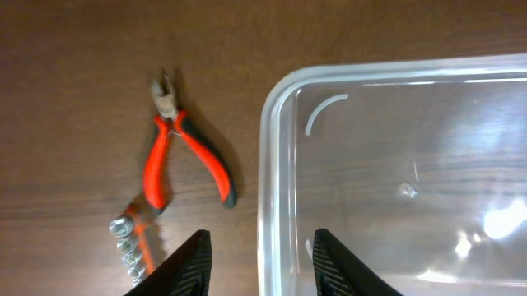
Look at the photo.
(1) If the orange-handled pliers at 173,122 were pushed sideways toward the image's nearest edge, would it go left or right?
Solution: left
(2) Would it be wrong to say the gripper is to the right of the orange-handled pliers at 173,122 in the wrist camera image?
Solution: no
